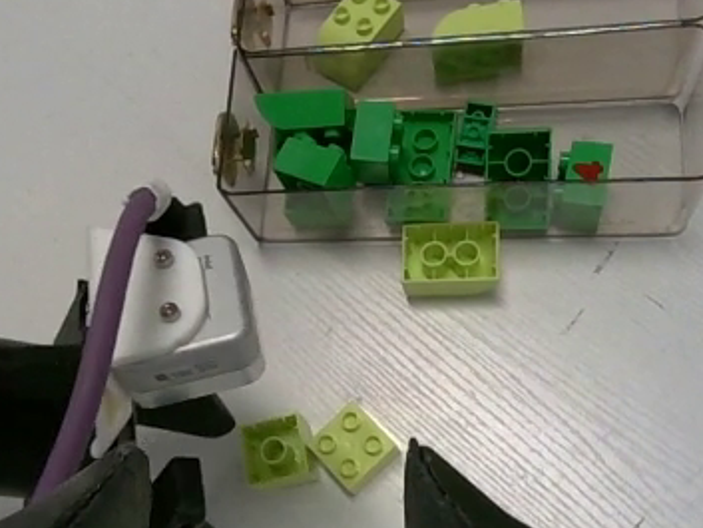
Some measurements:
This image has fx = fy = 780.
**If this image had been mistakenly mirrored left-to-right, on which side of the dark green lego @ x=478, y=116 would the lime brick @ x=355, y=449 appear, left or right?**
right

**For an observer opposite the camera and looking at it, does the lime brick @ x=355, y=449 appear to the left of the dark green lego @ x=478, y=116?**
no

**If you convert top-origin pixel y to y-up coordinates using y' = height - y, which has the larger y', the lime brick @ x=355, y=449 or the dark green lego @ x=478, y=116?**
the dark green lego

